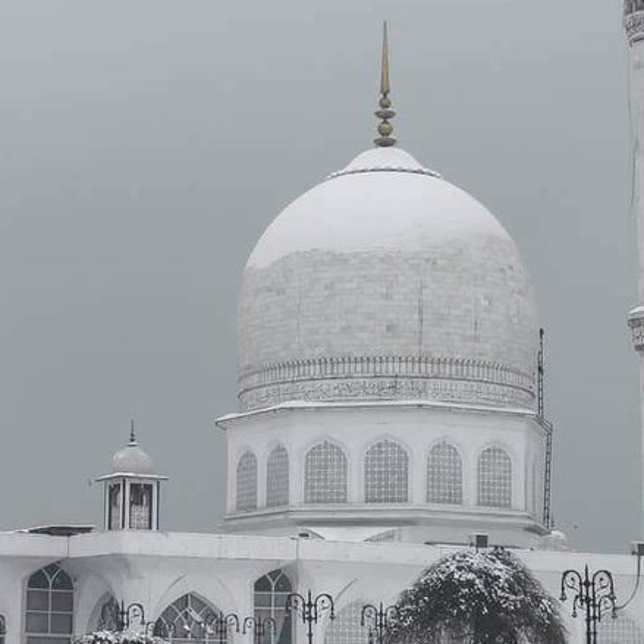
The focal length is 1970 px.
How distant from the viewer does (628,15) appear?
7261cm

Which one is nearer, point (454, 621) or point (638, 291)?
point (454, 621)

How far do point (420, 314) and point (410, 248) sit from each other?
8.00ft

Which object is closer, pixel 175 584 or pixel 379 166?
pixel 175 584

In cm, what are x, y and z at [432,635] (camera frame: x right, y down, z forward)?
(303, 865, 5413)

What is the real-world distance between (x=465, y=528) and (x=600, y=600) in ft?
17.3

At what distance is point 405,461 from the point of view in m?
68.7

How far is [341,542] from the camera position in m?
64.5

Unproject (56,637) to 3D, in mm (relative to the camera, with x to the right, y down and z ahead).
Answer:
(-8802, 10460, 64808)

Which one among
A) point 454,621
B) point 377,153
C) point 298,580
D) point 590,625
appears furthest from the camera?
point 377,153

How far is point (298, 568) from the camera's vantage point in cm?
6396

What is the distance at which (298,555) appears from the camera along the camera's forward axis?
208ft

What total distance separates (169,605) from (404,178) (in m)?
20.2

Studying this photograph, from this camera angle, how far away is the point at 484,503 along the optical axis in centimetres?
6994

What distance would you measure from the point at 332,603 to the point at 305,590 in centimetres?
521

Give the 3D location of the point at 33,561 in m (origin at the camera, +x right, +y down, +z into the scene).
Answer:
(-9.49, 7.85, 64.20)

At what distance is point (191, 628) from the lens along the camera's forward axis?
62.9 m

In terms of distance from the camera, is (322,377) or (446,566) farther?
(322,377)

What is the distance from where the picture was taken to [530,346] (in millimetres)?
73269

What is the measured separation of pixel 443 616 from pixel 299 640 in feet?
36.8

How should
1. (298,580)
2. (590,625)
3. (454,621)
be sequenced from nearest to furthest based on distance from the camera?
(590,625) < (454,621) < (298,580)

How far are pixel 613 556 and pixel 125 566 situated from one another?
56.3 feet

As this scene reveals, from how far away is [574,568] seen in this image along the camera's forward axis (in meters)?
68.5
